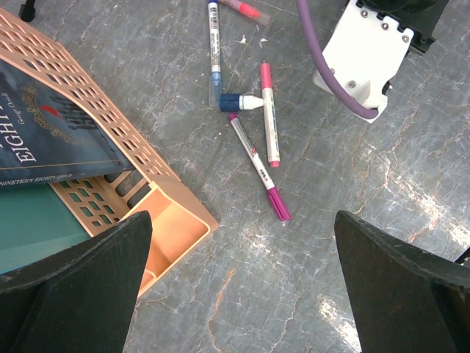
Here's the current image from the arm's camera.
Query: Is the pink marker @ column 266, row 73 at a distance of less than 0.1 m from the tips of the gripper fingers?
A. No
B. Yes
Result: A
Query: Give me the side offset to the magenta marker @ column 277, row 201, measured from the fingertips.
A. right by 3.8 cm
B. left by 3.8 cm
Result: A
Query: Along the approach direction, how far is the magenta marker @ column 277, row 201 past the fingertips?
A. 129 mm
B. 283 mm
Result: A
